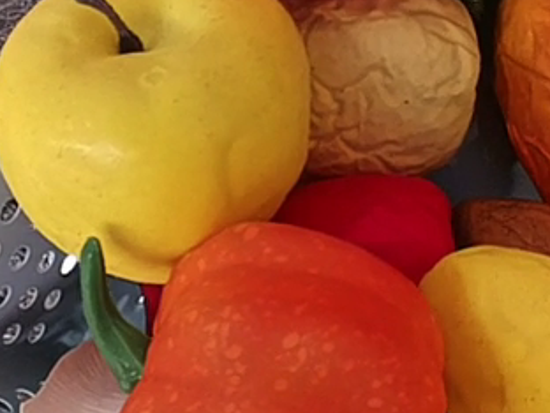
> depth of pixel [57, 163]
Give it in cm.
It's about 11.2 centimetres away.
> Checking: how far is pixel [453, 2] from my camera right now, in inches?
The camera is 6.7 inches from pixel [453, 2].
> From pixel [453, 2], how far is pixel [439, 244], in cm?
It comes to 7.4 centimetres.
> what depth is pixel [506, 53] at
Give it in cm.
17.7 centimetres from the camera.
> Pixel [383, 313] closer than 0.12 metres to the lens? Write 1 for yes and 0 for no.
1
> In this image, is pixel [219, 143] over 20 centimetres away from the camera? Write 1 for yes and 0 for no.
0
